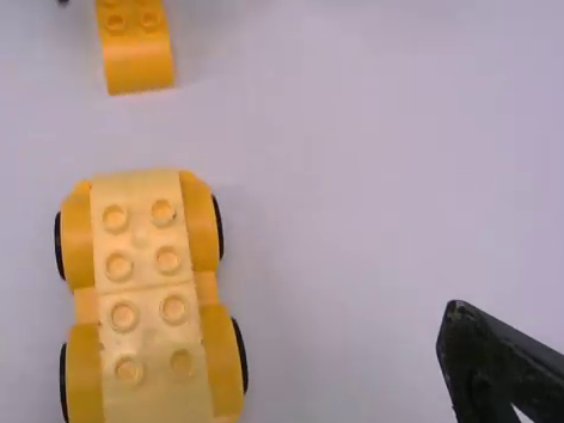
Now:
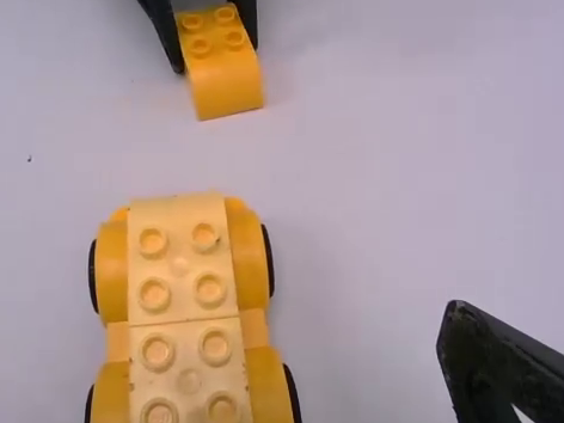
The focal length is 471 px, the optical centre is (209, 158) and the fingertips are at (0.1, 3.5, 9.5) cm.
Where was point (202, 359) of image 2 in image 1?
[162, 320]
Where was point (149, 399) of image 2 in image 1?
[118, 356]
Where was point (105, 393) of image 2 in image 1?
[78, 351]
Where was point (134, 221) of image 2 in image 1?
[96, 199]
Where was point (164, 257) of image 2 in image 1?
[126, 232]
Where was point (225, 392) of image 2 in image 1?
[183, 347]
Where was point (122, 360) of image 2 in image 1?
[90, 322]
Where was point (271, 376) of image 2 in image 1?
[222, 330]
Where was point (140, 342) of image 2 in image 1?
[107, 307]
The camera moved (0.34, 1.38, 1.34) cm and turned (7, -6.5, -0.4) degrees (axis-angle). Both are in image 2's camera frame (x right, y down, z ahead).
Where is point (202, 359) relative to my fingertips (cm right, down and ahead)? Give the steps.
Match in image 1: (162, 320)
Lens distortion: small
Without the rotation = (162, 320) rotated by (-7, 6.5, 0.4) degrees = (213, 386)
Parallax in y = 386 - 359 = 27 px
Pixels from centre = 386 - 158 = 228 px
Depth = (focal length * move down - pixels from centre * move ahead) / parallax = (471 * 1.38 - 228 * 1.34) / 27 = (649.98 - 305.52) / 27 = 344.46 / 27 = 12.8 cm
Right of the camera = (x - centre x) * depth / focal length = (202 - 209) * 12.8 / 471 = -0.2 cm
Down from the camera = (y - centre y) * depth / focal length = (359 - 158) * 12.8 / 471 = 5.5 cm
Offset = (right, down, depth) - fingertips = (-0.2, 5.5, 12.8) - (0.1, 3.5, 9.5) = (-0.3, 2.0, 3.3) cm
Would closing now pinch that exact spot? no
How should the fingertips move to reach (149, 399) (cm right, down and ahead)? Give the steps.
Match in image 1: (118, 356)
Lens distortion: small
Without the rotation = (118, 356) rotated by (-7, 6.5, 0.4) degrees = (167, 423)
Parallax in y = 423 - 399 = 24 px
Pixels from centre = 423 - 158 = 265 px
Depth = (focal length * move down - pixels from centre * move ahead) / parallax = (471 * 1.38 - 265 * 1.34) / 24 = (649.98 - 355.1) / 24 = 294.88 / 24 = 12.3 cm
Right of the camera = (x - centre x) * depth / focal length = (149 - 209) * 12.3 / 471 = -1.6 cm
Down from the camera = (y - centre y) * depth / focal length = (399 - 158) * 12.3 / 471 = 6.3 cm
Offset = (right, down, depth) - fingertips = (-1.6, 6.3, 12.3) - (0.1, 3.5, 9.5) = (-1.7, 2.8, 2.8) cm
Would closing now pinch that exact spot? no
